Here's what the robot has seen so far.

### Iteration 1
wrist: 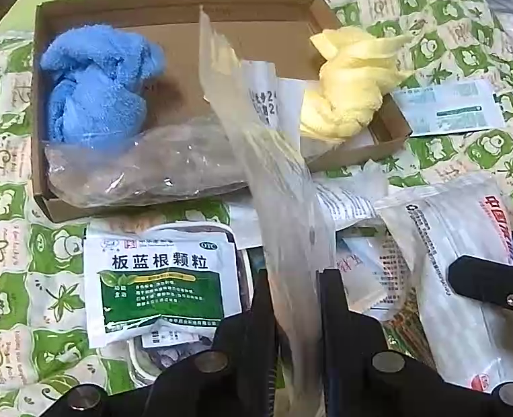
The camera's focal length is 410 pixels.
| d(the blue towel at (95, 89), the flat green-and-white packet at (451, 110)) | 0.324 m. |
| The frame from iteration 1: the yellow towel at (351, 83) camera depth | 0.307 m. |

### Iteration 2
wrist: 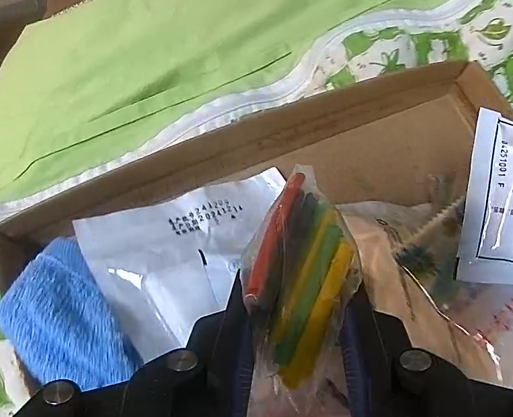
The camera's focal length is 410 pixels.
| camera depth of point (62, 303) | 0.141 m. |
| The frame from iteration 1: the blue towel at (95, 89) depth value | 0.257 m. |
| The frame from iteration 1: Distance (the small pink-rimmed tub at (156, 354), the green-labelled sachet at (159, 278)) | 0.041 m. |
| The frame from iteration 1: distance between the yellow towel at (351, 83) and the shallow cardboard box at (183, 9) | 0.189 m. |
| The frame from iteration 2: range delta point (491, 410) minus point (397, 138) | -0.175 m. |
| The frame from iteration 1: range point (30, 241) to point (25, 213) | 0.023 m. |
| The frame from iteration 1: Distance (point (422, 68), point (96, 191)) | 0.361 m. |
